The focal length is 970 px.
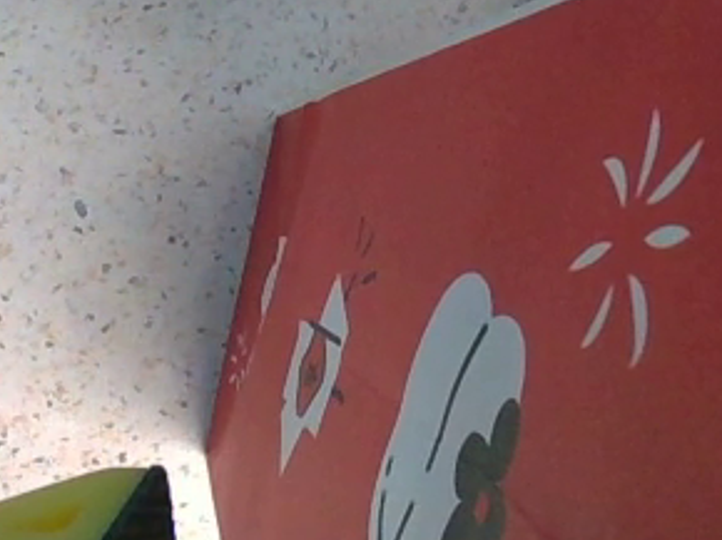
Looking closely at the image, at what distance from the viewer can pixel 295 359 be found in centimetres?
19.4

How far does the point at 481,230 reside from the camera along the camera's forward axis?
10.6cm

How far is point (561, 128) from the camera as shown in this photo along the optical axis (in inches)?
3.53

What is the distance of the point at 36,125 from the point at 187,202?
0.171 feet

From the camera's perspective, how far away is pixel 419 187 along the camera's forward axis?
0.13 metres

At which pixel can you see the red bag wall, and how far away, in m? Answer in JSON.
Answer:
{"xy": [591, 339], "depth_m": 0.079}

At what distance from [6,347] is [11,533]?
0.766 ft

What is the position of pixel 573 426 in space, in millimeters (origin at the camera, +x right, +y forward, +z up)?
(17, 80, -12)

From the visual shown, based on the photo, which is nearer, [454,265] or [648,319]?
[648,319]

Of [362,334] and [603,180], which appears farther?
[362,334]

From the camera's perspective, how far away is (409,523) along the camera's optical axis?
11.3 centimetres

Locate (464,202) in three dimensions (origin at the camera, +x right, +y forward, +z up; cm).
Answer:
(1.2, 11.3, 0.8)

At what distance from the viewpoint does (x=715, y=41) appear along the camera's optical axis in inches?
2.66

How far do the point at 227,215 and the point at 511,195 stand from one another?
0.710 ft

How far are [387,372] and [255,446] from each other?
0.10 metres

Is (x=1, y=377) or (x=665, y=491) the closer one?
(x=665, y=491)

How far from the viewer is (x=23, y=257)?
29.5 cm

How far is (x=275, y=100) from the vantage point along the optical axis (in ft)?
1.01
